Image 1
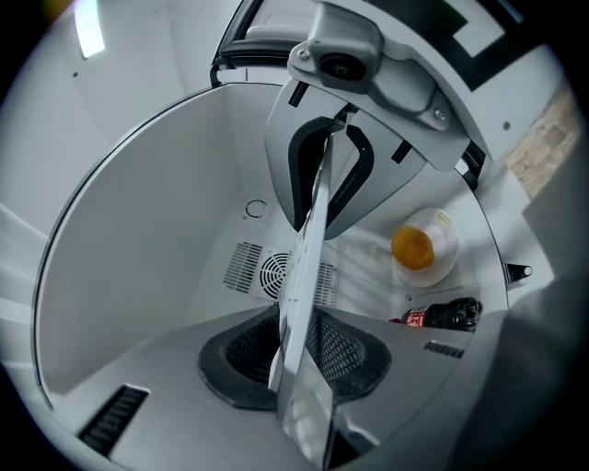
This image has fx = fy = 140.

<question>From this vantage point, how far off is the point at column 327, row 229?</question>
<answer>Looks like 4.2in.</answer>
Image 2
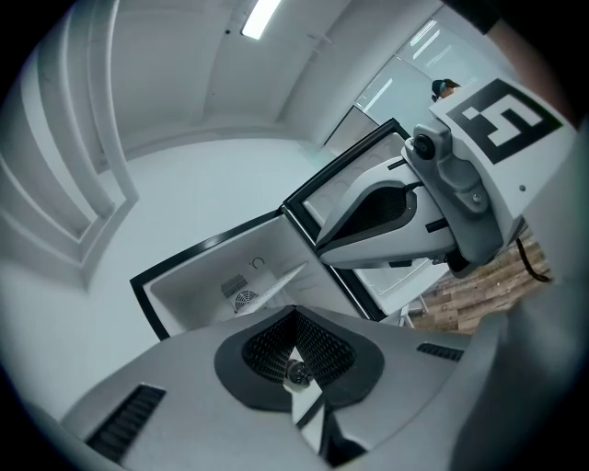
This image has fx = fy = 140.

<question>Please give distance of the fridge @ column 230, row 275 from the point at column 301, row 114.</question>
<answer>Close to 112.4in.</answer>
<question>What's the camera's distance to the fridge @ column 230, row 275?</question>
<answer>Its depth is about 17.4in.</answer>
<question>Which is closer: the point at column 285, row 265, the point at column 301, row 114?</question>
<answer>That would be the point at column 285, row 265.</answer>
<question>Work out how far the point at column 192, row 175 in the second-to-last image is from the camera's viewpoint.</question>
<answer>About 5.8in.</answer>
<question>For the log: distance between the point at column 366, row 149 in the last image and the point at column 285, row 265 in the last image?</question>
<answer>Looks like 17.0in.</answer>
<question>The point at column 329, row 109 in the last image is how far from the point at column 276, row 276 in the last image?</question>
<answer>About 104.1in, straight-line.</answer>
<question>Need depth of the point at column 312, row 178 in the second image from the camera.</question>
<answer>Estimated at 14.0in.</answer>
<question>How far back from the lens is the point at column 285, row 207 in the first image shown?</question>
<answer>It's about 4.2in away.</answer>
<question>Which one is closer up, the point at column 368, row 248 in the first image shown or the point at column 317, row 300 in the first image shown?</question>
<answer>That would be the point at column 317, row 300 in the first image shown.</answer>
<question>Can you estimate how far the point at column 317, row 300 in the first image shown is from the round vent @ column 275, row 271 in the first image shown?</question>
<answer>About 3.4in apart.</answer>
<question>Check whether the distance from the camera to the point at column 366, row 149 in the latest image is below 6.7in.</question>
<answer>no</answer>
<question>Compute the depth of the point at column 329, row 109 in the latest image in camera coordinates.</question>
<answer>I'd estimate 69.7in.</answer>
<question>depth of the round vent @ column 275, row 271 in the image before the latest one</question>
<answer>The camera is 9.0in from the round vent @ column 275, row 271 in the image before the latest one.</answer>
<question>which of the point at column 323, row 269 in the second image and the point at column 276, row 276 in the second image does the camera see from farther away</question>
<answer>The point at column 276, row 276 in the second image is deeper.</answer>
